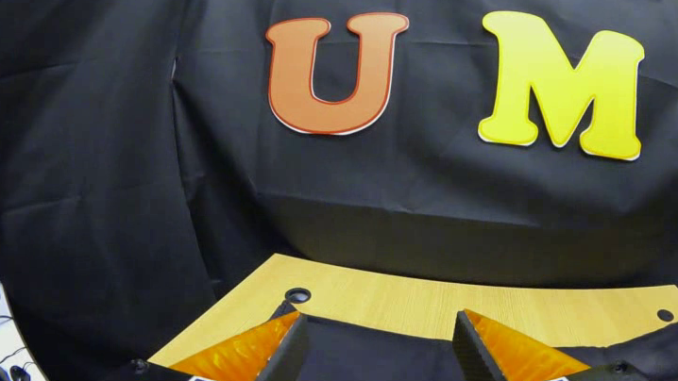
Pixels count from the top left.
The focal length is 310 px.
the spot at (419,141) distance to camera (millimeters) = 530
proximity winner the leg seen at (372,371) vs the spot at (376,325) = leg seen at (372,371)
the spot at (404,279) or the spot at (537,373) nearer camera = spot at (537,373)
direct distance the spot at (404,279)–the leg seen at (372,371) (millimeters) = 287
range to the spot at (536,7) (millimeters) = 375
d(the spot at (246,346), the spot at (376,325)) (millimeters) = 405
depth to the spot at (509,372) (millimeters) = 73
